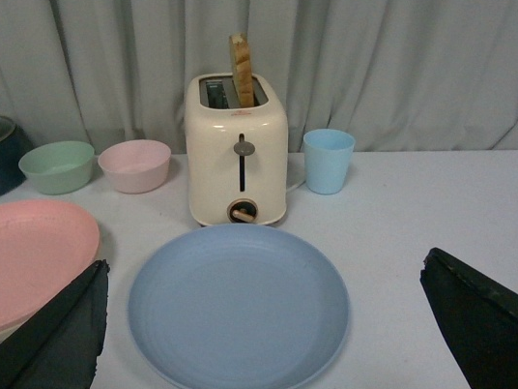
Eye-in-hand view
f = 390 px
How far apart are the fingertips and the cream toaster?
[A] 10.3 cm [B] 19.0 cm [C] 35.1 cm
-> C
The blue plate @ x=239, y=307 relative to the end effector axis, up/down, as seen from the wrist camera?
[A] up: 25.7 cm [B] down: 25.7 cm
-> B
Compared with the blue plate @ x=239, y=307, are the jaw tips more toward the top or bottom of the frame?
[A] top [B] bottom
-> A
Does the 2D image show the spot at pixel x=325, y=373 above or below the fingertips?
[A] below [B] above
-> A
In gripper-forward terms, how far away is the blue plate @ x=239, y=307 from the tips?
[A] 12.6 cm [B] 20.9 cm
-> B
